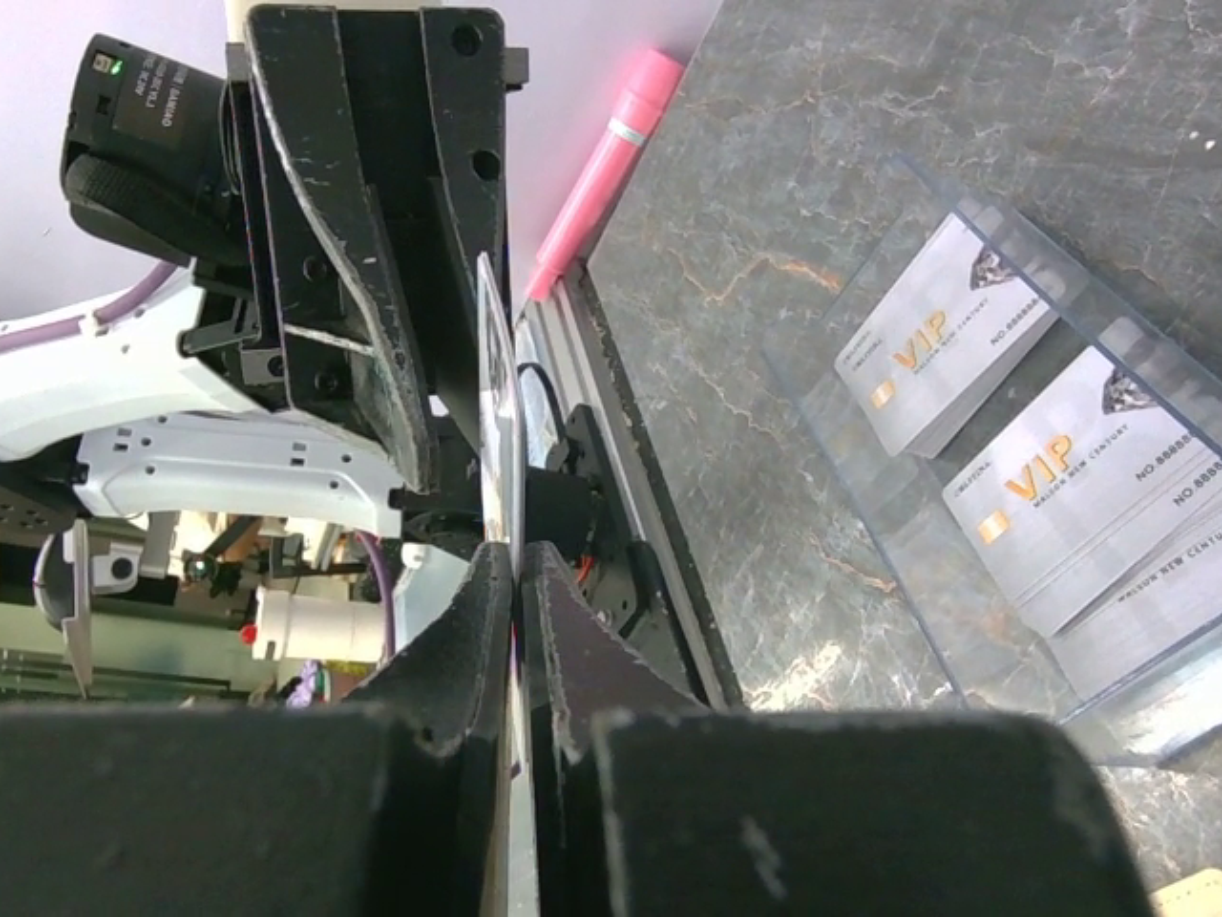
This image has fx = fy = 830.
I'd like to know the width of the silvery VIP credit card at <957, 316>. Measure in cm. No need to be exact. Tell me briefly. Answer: 8 cm wide.
